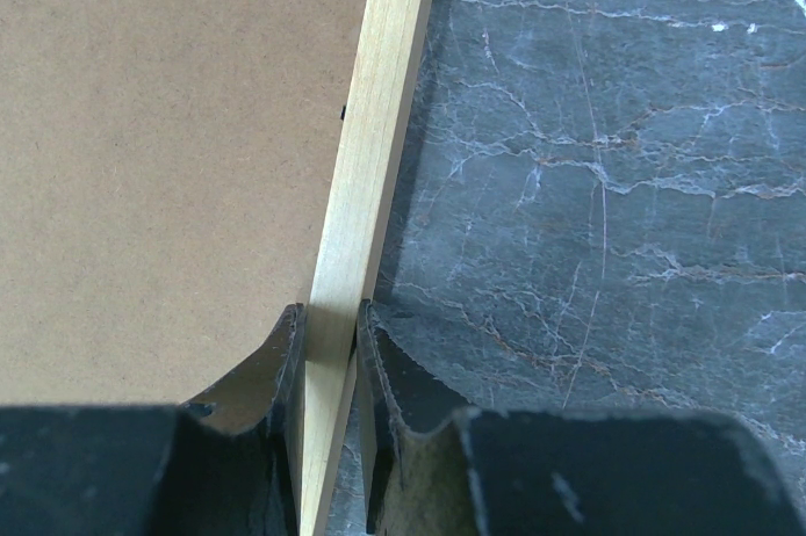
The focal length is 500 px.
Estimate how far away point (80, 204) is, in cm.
17.9
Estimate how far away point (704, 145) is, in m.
0.13
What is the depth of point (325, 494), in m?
0.15
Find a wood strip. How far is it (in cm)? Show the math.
Pixel: (390, 34)
Opposite edges: (320, 248), (377, 259)
Apparent span = √((377 - 320)² + (259 - 248)²) = 58 px
Physical span ≈ 1.7 cm
Depth = focal length · physical span / apparent span = 500 · 1.7 / 58 = 14.7 cm
